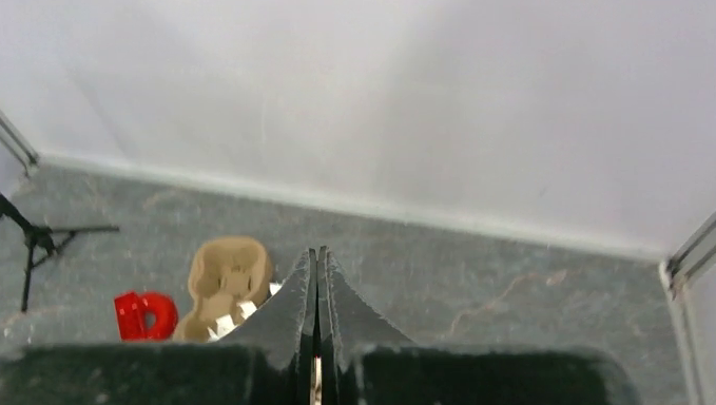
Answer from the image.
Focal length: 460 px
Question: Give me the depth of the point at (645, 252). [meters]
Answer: 0.686

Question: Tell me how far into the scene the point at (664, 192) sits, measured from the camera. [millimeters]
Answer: 609

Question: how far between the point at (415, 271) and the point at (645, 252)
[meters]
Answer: 0.331

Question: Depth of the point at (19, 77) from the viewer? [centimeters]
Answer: 73.3

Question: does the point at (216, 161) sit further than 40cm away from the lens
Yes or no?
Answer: yes

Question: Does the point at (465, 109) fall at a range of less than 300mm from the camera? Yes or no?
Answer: no

